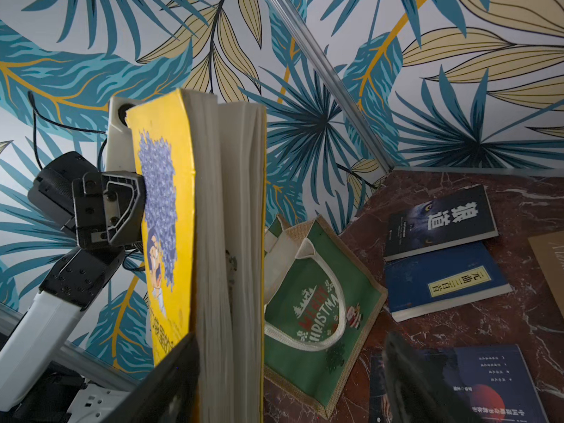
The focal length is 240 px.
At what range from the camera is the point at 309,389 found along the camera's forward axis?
0.419 meters

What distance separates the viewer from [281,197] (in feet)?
2.473

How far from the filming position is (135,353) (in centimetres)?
70.5

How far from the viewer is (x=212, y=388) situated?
105 mm

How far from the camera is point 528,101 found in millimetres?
398

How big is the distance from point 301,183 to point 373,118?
294 millimetres

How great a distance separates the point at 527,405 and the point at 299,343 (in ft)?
0.905

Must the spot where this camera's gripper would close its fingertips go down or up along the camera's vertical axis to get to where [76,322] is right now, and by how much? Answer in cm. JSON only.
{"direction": "down", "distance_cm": 8.4}

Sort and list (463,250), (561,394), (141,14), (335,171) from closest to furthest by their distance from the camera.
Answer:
(561,394), (463,250), (141,14), (335,171)

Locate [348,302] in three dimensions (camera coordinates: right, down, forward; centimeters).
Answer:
(12.7, 16.0, 44.7)

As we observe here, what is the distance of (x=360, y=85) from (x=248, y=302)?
721 mm

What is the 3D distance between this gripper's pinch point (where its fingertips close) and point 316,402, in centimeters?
43.6

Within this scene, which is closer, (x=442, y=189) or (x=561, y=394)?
(x=561, y=394)

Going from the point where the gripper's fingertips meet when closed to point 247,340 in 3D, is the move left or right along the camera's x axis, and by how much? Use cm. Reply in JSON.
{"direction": "left", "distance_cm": 2.0}

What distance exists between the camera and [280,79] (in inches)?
27.22

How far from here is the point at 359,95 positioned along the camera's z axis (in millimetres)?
710

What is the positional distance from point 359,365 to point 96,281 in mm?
446

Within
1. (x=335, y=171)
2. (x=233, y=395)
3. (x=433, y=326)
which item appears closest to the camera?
(x=233, y=395)

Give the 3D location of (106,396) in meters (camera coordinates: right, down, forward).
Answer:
(-0.293, 0.288, 0.411)

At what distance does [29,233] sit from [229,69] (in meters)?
0.611

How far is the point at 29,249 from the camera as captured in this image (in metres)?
0.583

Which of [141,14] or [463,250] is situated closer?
[463,250]

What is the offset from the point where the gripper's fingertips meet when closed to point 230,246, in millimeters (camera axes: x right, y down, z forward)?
(-28, -34, 18)

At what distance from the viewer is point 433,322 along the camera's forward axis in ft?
1.331

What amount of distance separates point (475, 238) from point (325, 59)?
1.926ft

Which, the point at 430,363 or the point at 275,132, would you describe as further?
the point at 275,132

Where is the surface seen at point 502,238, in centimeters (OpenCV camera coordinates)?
(39.5, 4.4, 41.2)
